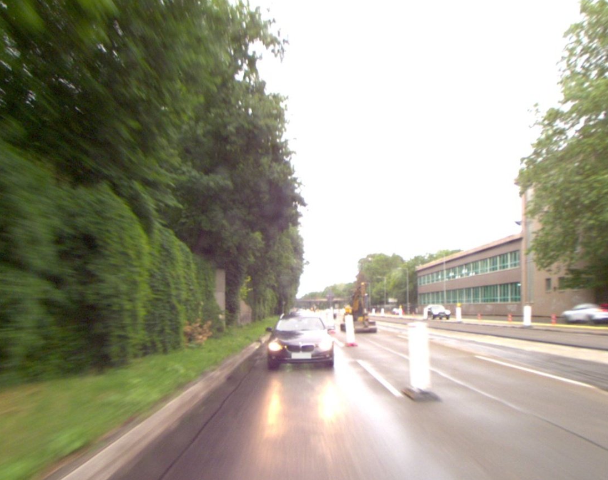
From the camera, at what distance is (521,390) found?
9.22 metres

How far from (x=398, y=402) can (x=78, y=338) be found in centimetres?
771

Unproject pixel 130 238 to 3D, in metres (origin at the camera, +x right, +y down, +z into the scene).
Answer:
(-4.12, 0.02, 12.05)

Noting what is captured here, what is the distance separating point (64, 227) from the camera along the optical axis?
36.8 ft

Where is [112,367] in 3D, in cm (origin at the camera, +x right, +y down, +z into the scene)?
(-454, 304, 1160)

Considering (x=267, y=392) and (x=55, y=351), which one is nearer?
(x=267, y=392)

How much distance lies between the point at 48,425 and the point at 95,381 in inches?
175

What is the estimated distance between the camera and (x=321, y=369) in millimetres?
13440

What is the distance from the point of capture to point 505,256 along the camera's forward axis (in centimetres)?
7231

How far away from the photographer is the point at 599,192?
34400 millimetres

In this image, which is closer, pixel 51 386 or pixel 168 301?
pixel 51 386

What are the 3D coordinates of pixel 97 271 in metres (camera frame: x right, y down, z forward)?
(-4.67, 0.74, 11.37)

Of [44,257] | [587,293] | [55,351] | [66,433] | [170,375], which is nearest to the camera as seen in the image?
[66,433]

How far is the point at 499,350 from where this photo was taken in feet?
56.8

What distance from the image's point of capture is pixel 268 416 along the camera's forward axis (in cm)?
764

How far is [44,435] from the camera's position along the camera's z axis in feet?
18.2

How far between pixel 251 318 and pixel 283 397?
37.5m

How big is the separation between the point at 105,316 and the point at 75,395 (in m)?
2.87

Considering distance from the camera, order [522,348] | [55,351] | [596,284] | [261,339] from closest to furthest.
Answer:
[55,351] → [522,348] → [261,339] → [596,284]

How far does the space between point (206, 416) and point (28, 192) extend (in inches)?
207

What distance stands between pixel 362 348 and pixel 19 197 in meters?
14.1

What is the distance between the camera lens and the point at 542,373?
11.7 m

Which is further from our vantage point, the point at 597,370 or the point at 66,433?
the point at 597,370
